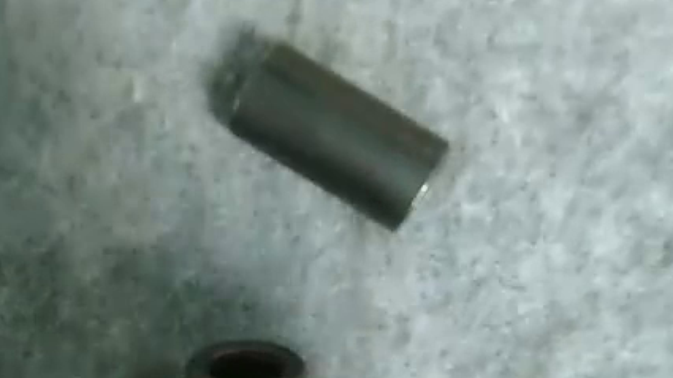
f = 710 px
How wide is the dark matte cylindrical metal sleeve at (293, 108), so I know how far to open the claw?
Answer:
That'd be about 1.6 centimeters.
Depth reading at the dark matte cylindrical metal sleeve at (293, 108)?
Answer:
The depth is 11.2 centimeters.
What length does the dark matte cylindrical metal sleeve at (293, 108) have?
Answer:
Probably 3.3 centimeters.
